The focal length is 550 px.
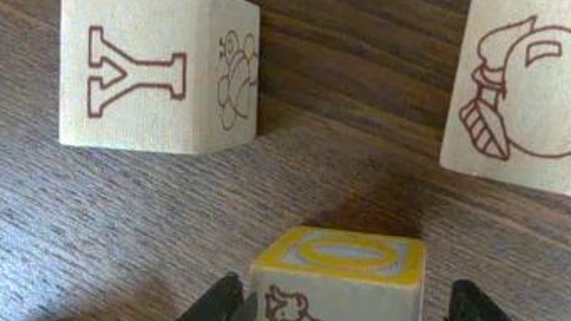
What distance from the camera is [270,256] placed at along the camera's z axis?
0.104m

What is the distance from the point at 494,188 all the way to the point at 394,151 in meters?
0.023

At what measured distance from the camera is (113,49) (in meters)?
0.101

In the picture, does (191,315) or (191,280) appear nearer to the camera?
(191,315)

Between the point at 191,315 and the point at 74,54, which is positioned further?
the point at 74,54

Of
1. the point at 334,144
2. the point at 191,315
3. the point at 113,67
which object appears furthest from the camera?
the point at 334,144

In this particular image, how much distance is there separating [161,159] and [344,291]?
62 millimetres

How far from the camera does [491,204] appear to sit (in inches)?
4.48

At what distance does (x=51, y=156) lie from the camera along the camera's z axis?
14.5cm

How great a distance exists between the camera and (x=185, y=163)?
0.134 metres

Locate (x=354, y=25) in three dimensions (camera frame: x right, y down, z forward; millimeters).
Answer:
(15, -30, 118)

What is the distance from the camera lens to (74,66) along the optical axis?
0.104 meters

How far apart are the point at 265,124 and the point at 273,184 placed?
14 millimetres

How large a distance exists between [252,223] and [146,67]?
4.8cm

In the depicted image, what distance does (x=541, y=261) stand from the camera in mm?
112

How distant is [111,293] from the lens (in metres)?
0.145

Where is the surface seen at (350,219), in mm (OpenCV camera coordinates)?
(15, 13, 124)

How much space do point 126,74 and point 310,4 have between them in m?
0.044

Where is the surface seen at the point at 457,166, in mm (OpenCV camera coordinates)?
(28, 1, 86)

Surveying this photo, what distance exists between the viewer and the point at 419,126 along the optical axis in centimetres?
11.6

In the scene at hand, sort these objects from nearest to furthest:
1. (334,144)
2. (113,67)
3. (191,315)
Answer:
1. (191,315)
2. (113,67)
3. (334,144)

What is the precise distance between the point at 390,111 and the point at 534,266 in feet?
0.148

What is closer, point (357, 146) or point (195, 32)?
point (195, 32)
